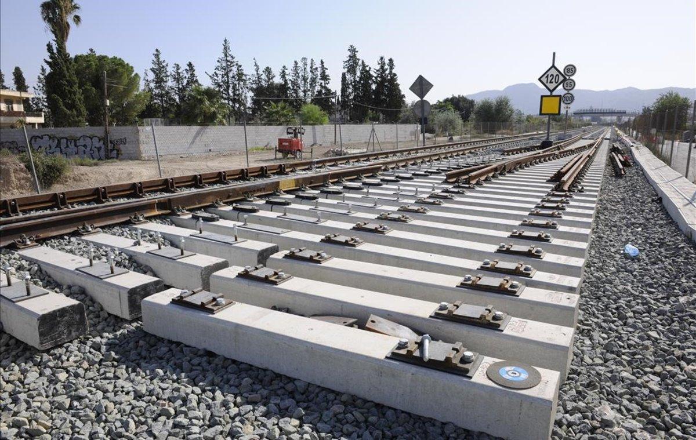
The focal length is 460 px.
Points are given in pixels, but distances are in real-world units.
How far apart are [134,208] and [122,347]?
3.53 meters

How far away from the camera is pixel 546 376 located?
2479mm

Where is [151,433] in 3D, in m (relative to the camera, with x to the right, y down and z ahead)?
(-1.04, 1.13, 2.44)

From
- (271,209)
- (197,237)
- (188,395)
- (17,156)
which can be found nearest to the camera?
(188,395)

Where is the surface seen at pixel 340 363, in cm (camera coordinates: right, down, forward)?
(-5, 85, 274)

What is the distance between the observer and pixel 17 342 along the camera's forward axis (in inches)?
130

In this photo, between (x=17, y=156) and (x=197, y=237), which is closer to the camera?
(x=197, y=237)

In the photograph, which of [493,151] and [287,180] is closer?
[287,180]

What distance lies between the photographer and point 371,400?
268cm

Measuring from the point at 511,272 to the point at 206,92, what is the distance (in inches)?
1855

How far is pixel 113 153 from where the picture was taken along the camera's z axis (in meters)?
30.2

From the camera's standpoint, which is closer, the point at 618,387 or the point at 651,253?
the point at 618,387

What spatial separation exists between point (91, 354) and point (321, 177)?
6.92 metres

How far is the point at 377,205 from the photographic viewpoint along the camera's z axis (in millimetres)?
7414

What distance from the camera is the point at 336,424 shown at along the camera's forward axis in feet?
8.25

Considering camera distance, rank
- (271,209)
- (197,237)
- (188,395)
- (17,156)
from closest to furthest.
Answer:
(188,395) < (197,237) < (271,209) < (17,156)

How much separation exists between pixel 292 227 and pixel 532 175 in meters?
8.29

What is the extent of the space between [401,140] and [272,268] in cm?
4983

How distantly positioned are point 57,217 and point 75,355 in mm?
3030

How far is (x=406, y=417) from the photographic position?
100 inches

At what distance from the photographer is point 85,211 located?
19.4 ft

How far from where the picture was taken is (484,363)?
2592 millimetres

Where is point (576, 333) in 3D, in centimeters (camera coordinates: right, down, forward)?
(179, 88, 363)
